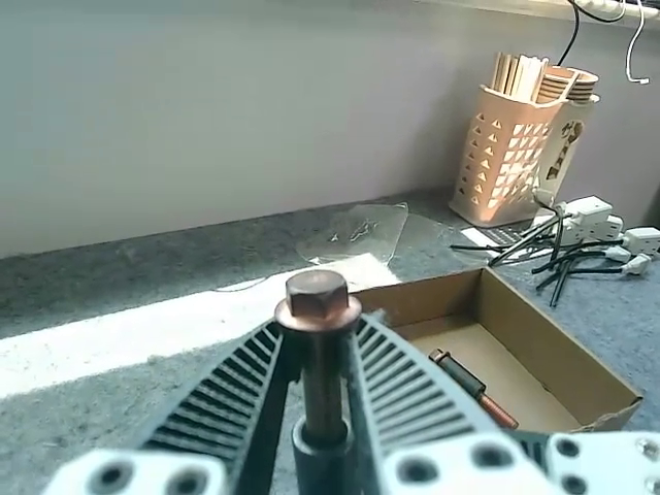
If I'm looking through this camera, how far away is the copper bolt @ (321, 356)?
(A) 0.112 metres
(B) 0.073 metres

(A)

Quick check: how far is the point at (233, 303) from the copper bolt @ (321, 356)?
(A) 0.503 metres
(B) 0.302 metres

(B)

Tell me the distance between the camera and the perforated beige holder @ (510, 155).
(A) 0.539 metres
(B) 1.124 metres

(A)

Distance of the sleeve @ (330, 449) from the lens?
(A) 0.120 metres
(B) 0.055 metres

(A)

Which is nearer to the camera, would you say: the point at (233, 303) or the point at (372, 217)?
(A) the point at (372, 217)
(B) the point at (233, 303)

(B)

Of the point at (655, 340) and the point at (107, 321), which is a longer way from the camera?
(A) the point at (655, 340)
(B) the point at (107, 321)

(A)

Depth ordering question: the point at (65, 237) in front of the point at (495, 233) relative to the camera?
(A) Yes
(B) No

(A)

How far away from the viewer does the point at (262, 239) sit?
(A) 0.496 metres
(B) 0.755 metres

(A)

